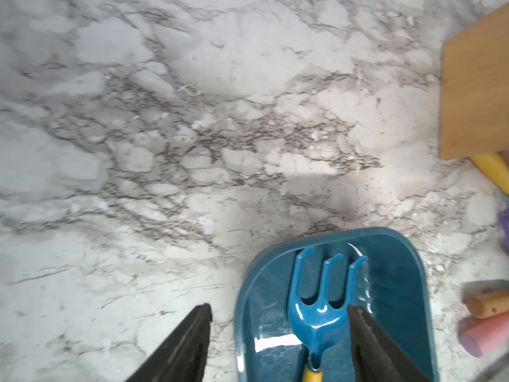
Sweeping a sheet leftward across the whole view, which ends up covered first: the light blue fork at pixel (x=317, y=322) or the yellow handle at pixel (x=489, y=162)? the yellow handle
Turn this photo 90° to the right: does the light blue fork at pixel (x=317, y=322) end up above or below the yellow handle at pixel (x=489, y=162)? above
